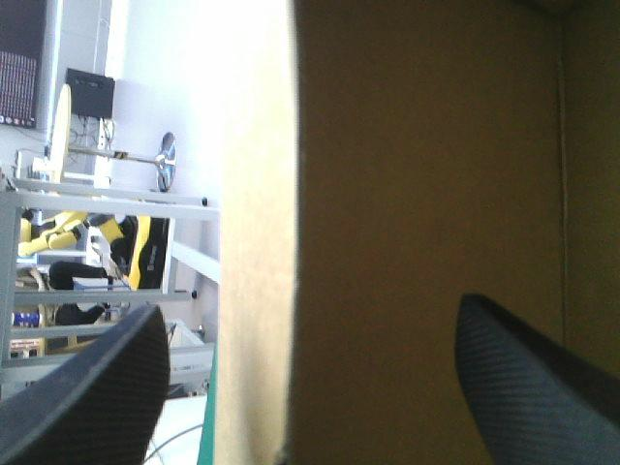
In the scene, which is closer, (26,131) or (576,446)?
(576,446)

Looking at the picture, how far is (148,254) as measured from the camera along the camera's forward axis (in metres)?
3.042

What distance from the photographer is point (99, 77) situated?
14.008 ft

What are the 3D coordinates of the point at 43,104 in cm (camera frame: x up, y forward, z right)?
(89.4, 413.4, -224.5)

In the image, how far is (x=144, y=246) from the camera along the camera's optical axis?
301.8cm

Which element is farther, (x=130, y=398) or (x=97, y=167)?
(x=97, y=167)

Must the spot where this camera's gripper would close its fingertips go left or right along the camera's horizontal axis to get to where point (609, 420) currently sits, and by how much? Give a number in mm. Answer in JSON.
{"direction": "right", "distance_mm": 40}

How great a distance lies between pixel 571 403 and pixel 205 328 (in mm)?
2788

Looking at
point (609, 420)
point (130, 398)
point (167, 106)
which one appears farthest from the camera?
point (167, 106)

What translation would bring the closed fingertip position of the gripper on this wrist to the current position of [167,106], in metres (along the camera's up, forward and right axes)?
(0.748, 3.235, -0.971)

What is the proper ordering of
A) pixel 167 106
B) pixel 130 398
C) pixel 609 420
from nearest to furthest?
pixel 609 420 → pixel 130 398 → pixel 167 106

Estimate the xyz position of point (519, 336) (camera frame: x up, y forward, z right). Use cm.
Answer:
(-2.5, 9.4, 4.2)

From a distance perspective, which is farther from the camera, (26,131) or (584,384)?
(26,131)

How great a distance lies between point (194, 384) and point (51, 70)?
127.79 inches

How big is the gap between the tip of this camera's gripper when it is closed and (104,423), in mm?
51

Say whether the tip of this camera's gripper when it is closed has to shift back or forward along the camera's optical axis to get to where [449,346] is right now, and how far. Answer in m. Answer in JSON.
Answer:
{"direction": "forward", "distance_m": 0.037}

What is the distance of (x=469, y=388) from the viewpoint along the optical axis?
0.111 m

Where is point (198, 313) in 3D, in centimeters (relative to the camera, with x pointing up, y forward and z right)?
(-61.6, 281.9, -63.4)

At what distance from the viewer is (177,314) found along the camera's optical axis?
9.811 ft

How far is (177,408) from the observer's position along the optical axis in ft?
5.601

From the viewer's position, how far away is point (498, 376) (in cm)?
9.7

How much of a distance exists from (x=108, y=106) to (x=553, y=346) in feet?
15.372

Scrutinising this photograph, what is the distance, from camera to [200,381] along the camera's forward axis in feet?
7.309

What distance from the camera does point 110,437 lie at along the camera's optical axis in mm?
90

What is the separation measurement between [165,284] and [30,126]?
7.024 feet

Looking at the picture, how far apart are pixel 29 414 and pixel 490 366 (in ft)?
0.275
